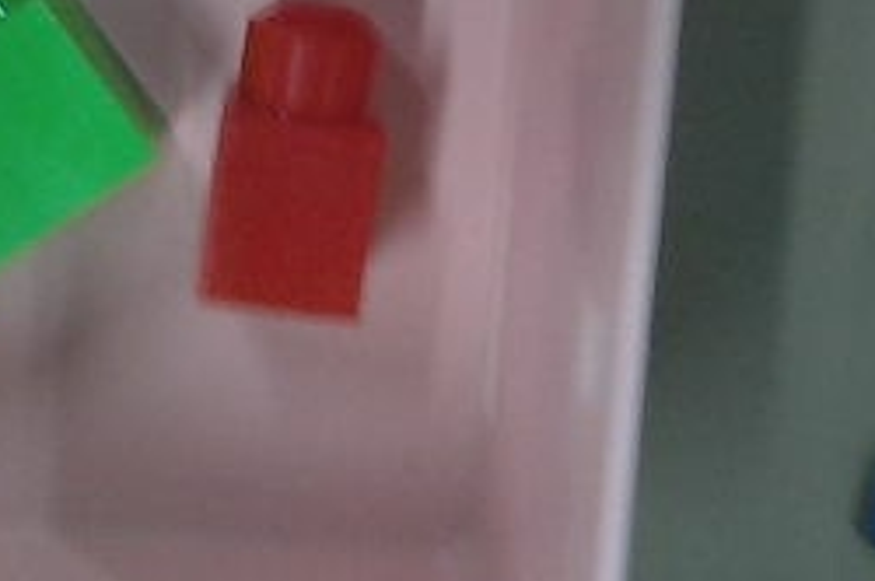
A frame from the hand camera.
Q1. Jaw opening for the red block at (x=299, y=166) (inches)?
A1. 1.3 inches

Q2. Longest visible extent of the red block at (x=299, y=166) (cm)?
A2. 6.0 centimetres

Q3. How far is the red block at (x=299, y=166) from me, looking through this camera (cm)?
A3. 30.6 centimetres

